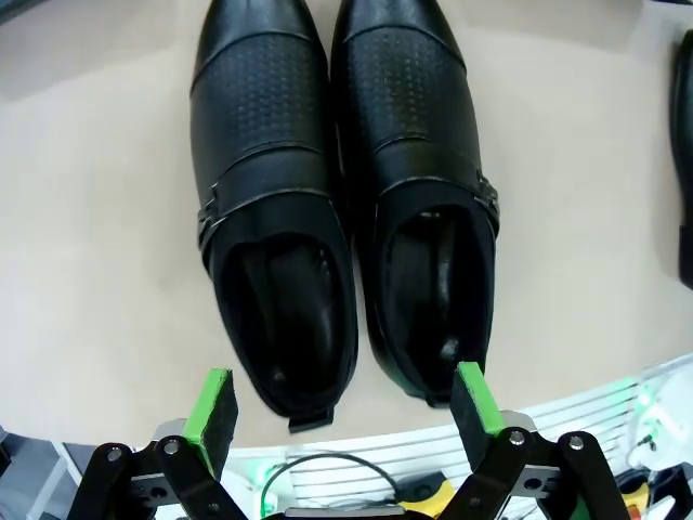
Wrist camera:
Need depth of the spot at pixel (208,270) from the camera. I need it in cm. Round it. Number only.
19
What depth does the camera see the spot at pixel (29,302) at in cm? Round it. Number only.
25
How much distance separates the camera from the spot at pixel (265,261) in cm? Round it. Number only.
17
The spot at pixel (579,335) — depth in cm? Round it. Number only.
31
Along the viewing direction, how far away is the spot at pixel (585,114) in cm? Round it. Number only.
26
